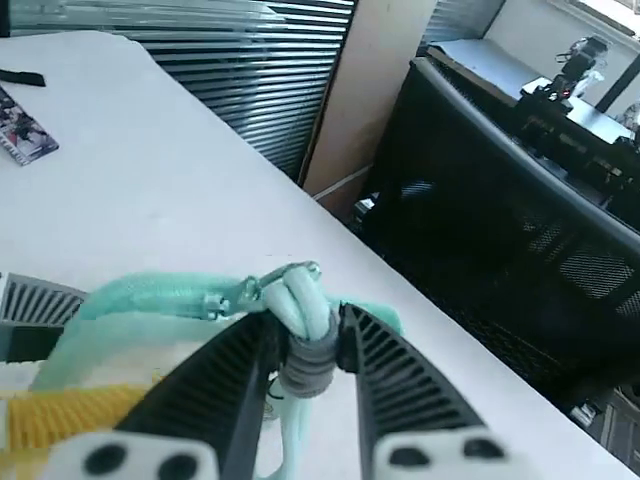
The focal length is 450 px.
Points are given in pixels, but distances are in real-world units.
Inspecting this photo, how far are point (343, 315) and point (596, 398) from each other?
25.57 inches

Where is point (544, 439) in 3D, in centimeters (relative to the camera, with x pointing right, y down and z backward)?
(23.2, 21.4, -48.6)

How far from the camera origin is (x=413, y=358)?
109mm

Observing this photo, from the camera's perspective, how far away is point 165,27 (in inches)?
31.56

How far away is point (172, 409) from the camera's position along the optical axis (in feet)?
0.294

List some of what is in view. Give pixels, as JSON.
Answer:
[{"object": "pouch", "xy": [151, 297]}]

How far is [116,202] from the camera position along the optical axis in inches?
18.90

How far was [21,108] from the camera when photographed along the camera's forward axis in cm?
47.7

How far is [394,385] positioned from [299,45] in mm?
1088

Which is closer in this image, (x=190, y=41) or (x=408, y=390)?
(x=408, y=390)

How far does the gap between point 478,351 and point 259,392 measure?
487 millimetres

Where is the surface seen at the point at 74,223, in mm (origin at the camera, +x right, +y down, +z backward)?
(-249, -16, -442)

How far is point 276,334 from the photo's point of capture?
121 millimetres

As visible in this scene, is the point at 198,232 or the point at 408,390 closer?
the point at 408,390

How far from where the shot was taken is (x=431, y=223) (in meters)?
0.689

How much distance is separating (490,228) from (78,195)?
50.0 cm

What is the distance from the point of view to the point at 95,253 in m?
0.427
